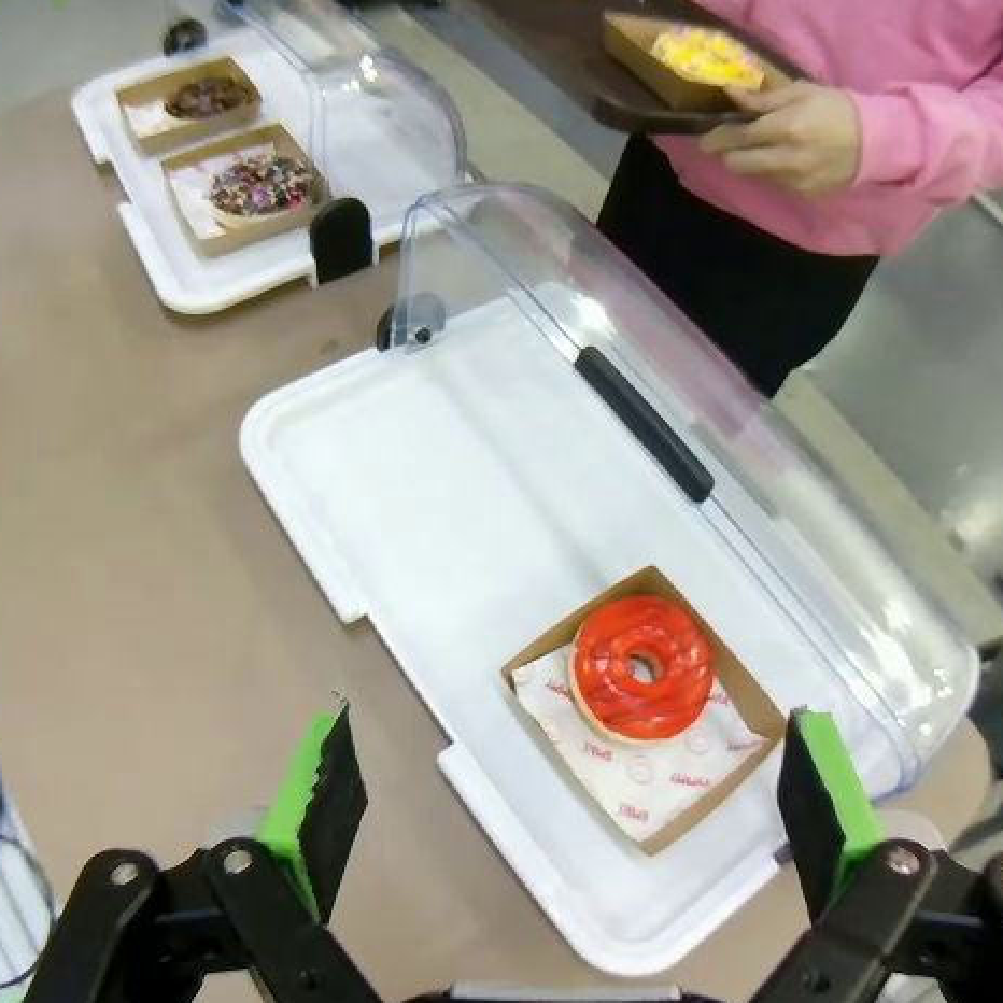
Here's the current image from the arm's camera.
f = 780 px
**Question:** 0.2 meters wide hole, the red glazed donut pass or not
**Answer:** yes

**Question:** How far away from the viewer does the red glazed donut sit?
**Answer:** 0.479 meters

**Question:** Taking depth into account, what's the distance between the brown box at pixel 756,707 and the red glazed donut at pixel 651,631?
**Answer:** 0.088 meters

